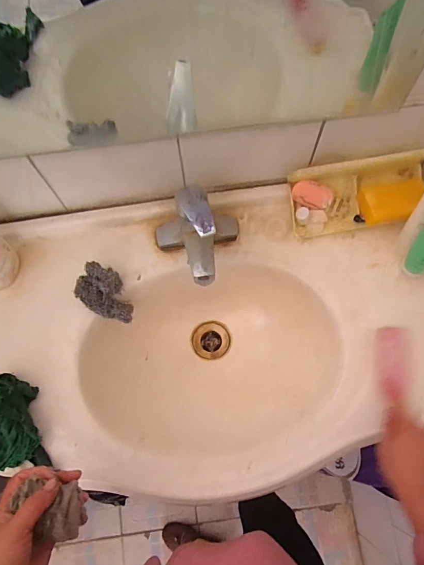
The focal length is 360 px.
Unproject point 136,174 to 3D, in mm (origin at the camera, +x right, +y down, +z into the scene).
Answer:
(-115, -157, 594)

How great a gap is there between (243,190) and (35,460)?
0.537 meters

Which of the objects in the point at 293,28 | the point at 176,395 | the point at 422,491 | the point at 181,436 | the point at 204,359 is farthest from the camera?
the point at 293,28

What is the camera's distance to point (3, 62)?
0.751 metres

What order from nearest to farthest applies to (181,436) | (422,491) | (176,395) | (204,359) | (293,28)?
(422,491), (181,436), (176,395), (204,359), (293,28)

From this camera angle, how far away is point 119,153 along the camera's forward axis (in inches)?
21.09

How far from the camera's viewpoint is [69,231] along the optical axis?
65.0cm

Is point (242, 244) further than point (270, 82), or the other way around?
point (270, 82)

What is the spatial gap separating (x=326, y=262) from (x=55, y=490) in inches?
19.68

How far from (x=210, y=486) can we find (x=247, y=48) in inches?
31.74

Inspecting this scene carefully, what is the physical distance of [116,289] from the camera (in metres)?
0.589

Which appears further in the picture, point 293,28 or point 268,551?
point 293,28

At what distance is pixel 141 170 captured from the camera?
587 millimetres

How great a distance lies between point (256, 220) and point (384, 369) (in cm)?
32.0

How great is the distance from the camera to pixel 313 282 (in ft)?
1.973

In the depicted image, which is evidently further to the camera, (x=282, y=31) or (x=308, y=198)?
(x=282, y=31)

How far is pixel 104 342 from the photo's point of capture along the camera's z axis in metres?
0.619

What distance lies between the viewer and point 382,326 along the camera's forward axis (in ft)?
1.822

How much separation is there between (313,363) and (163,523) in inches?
38.55

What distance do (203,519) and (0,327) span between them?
3.241 feet

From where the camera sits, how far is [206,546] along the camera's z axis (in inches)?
16.52

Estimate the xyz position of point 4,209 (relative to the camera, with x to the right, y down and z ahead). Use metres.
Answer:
(-0.344, -0.112, 0.643)

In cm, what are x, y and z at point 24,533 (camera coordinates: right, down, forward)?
(-17.6, 23.7, 31.4)
